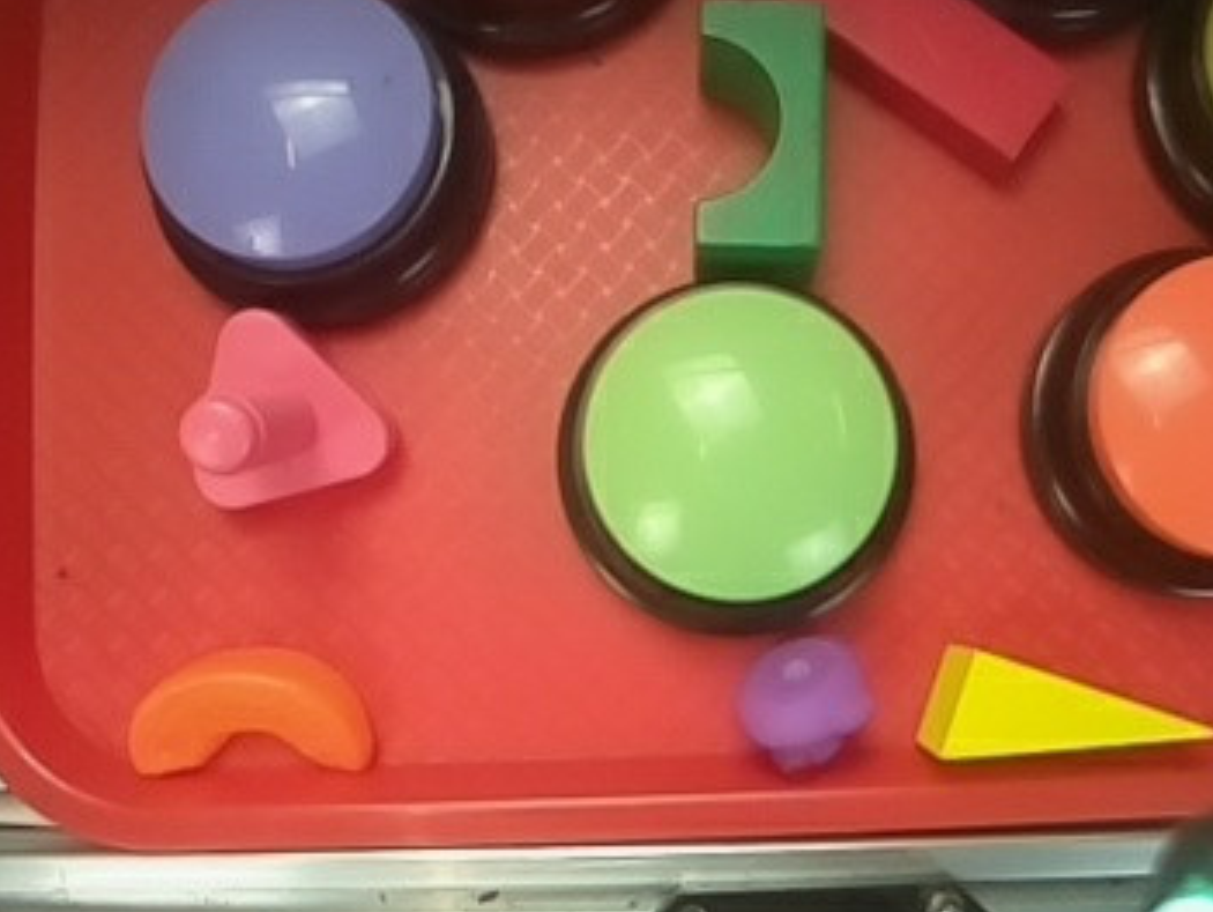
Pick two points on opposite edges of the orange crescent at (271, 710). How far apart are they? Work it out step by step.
Real span ≈ 5.4 cm
Endpoints: (136, 713), (365, 709)
Span in pixels = √((365 − 136)² + (713 − 709)²) = 229 px
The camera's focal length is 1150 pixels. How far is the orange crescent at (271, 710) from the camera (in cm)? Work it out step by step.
Depth = focal length × real span ÷ span in pixels = 1150 × 5.4 ÷ 229 = 27.1 cm
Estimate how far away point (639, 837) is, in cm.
27.1
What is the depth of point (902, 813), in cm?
27.0
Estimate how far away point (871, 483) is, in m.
0.260
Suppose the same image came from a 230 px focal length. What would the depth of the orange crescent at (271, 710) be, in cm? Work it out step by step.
Depth = focal length × real span ÷ span in pixels = 230 × 5.4 ÷ 229 = 5.4 cm
